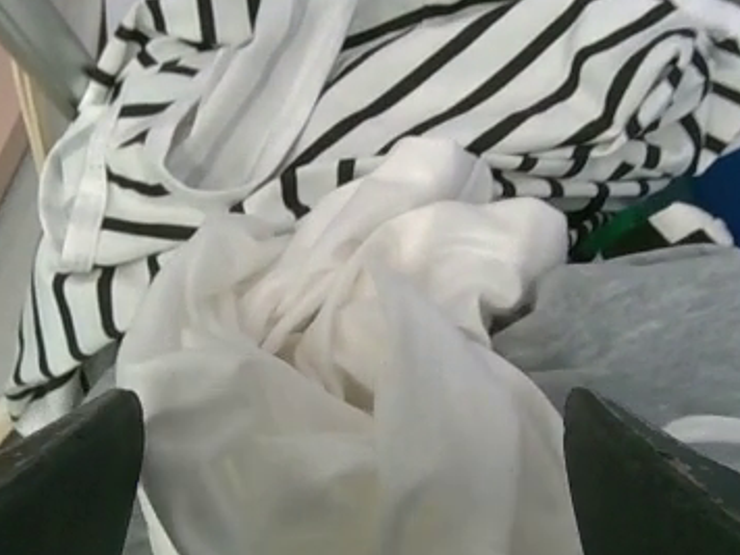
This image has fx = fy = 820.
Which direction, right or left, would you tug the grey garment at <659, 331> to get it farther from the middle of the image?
right
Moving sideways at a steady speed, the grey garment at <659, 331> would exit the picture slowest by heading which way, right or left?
left
